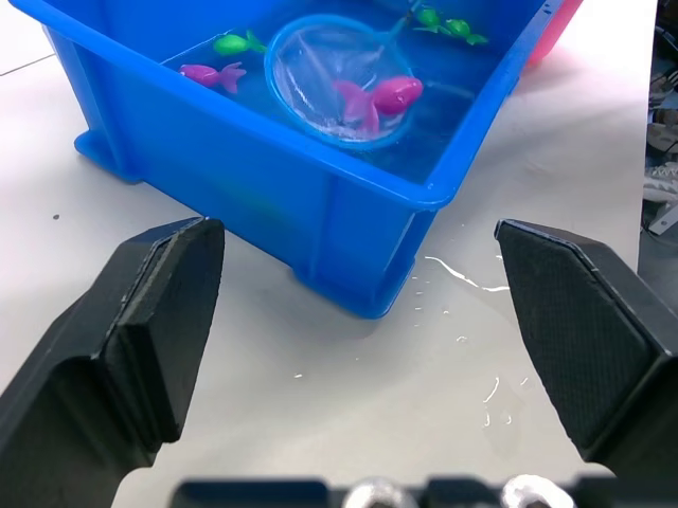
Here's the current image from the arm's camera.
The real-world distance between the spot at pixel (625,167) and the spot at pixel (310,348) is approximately 276 mm.
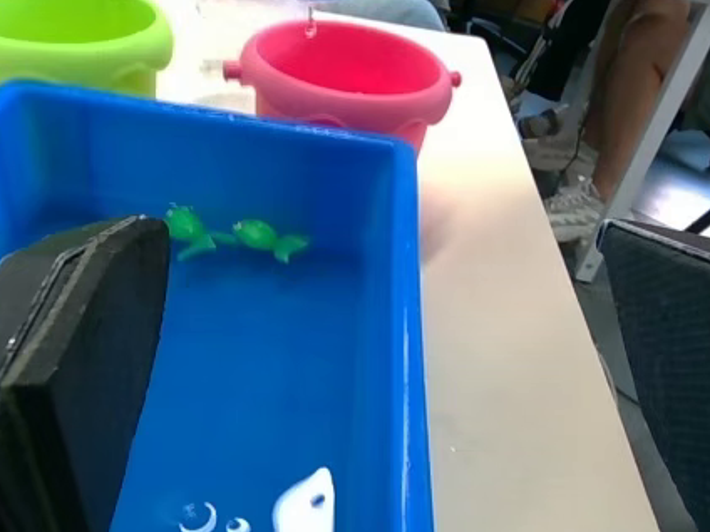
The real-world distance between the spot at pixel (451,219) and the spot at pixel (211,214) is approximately 159 mm.
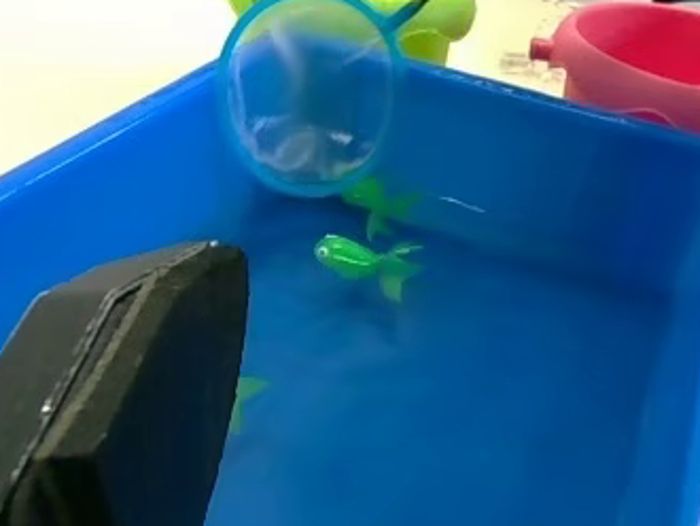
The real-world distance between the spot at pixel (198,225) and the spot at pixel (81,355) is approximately 248 mm.
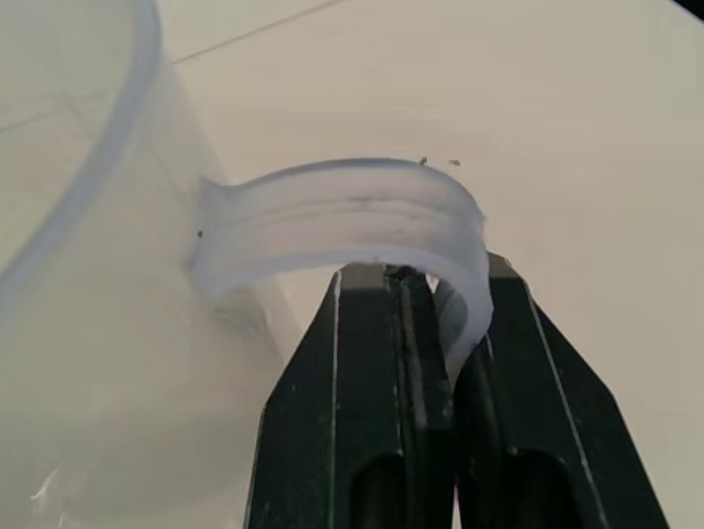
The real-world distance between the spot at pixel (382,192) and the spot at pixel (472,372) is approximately 22 mm.
